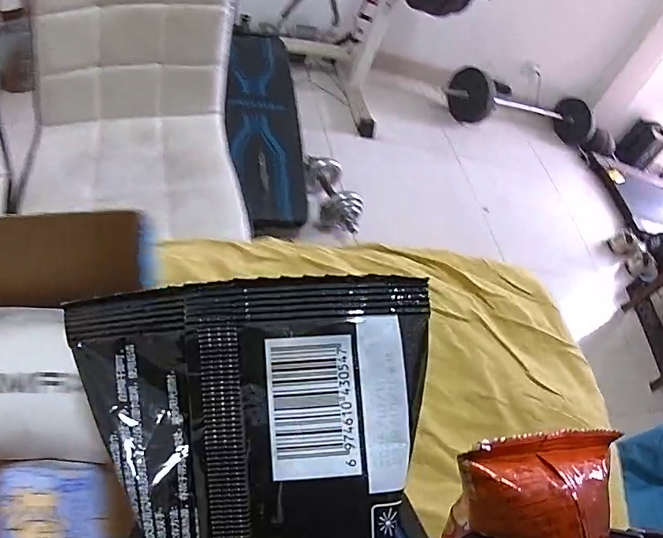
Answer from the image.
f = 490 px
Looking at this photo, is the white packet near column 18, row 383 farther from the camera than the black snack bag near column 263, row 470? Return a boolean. true
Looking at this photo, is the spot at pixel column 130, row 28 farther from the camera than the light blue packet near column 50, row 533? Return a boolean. true
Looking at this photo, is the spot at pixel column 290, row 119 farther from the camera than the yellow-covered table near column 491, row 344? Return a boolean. true
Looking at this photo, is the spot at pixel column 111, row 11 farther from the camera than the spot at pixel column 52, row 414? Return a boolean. true
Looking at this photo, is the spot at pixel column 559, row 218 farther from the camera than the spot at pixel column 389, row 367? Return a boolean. true
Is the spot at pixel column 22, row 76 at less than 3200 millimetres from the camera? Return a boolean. true
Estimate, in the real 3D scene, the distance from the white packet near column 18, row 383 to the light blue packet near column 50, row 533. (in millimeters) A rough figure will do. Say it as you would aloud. ninety-six millimetres
